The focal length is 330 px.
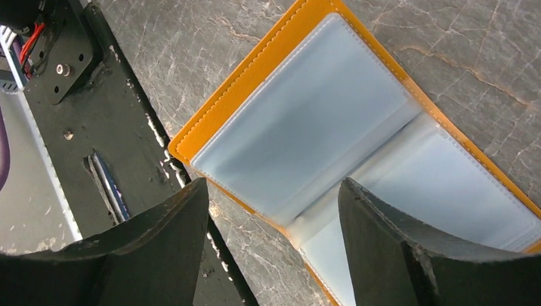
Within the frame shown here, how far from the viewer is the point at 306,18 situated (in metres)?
0.132

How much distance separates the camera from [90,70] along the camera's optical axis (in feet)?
0.866

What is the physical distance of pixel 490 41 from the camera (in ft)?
0.467

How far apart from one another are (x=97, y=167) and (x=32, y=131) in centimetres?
10.4

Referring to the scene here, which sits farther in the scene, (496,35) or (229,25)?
(229,25)

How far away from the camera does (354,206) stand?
0.118m

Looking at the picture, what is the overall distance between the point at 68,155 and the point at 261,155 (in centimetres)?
20.9

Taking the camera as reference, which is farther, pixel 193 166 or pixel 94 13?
pixel 94 13

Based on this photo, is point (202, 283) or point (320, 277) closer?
point (320, 277)

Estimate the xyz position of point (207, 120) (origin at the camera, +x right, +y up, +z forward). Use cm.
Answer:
(-2.9, 1.5, 15.1)

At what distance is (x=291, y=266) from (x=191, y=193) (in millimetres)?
93

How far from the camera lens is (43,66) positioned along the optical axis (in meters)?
0.286

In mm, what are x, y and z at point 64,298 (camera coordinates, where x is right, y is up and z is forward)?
(-33, -24, 54)

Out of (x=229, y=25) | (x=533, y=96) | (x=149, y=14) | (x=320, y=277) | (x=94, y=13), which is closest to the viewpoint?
(x=533, y=96)

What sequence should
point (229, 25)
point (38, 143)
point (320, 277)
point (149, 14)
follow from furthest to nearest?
point (38, 143), point (149, 14), point (229, 25), point (320, 277)

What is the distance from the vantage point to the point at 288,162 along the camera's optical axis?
0.153m

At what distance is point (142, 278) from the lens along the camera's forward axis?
76 millimetres

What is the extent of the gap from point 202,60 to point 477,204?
0.176 meters

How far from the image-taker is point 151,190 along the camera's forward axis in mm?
239

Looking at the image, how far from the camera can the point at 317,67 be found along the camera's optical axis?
0.438ft

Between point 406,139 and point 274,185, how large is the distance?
0.212 ft

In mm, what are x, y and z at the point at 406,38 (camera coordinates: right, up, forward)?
(67, 57, 159)
